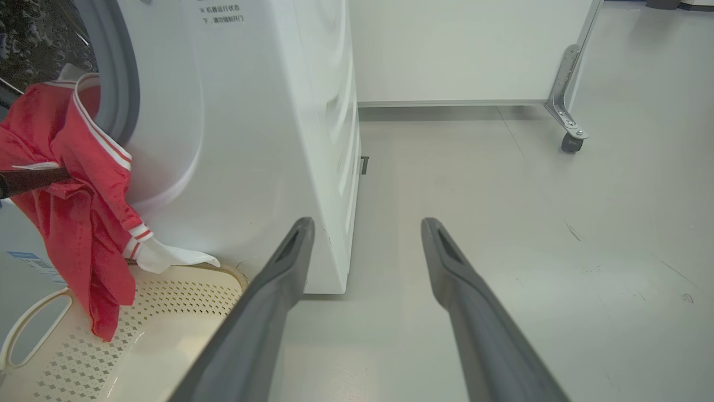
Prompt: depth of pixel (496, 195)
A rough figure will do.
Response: Maybe 637mm.

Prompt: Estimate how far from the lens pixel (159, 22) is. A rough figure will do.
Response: 200mm.

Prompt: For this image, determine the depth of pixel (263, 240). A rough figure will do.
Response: That's 364mm.

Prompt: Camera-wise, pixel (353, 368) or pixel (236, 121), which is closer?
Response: Pixel (236, 121) is in front.

